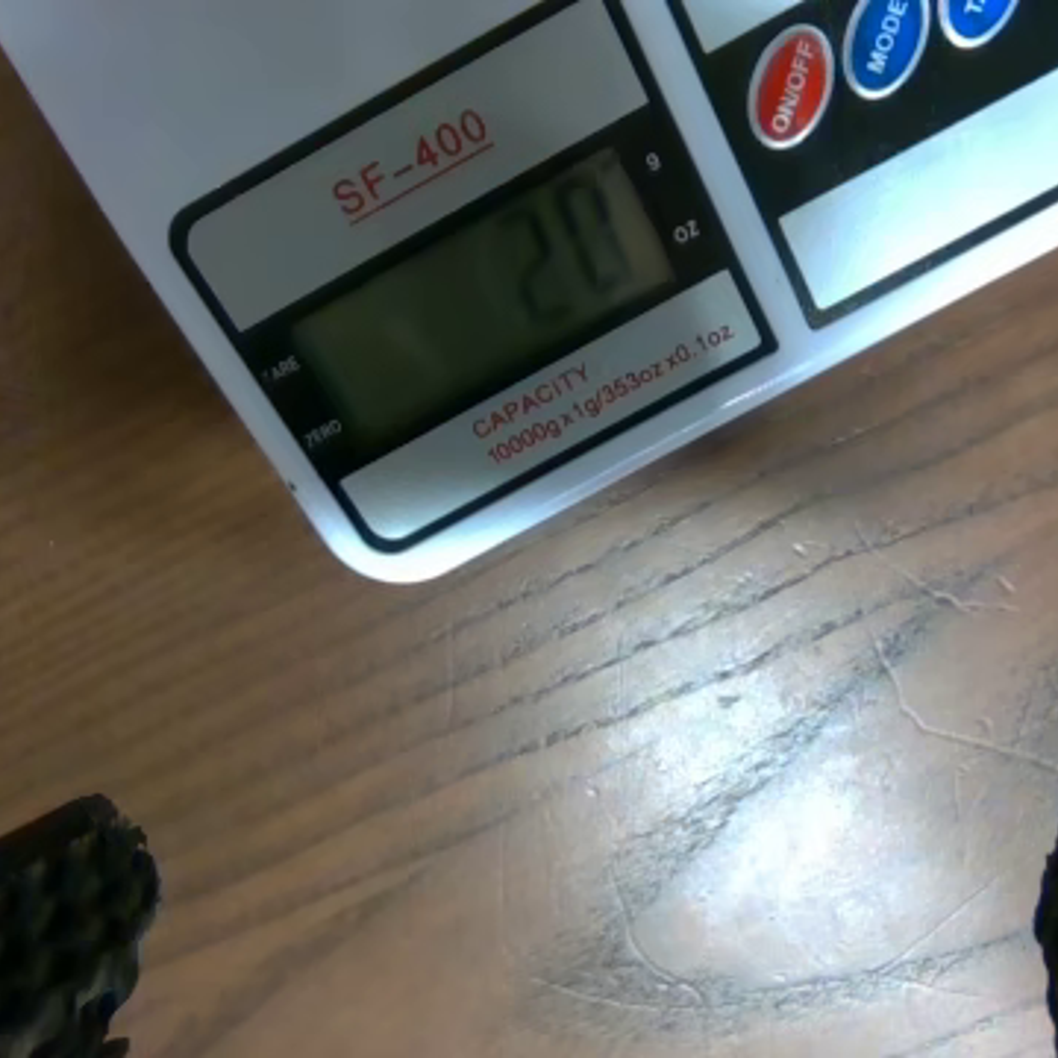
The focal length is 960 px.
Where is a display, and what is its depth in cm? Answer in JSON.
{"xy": [424, 339], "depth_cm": 13.6}
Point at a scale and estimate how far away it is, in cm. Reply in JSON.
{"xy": [515, 224], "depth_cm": 13.2}
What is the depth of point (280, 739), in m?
0.169
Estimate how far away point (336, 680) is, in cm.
16.7
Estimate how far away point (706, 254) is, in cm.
13.6
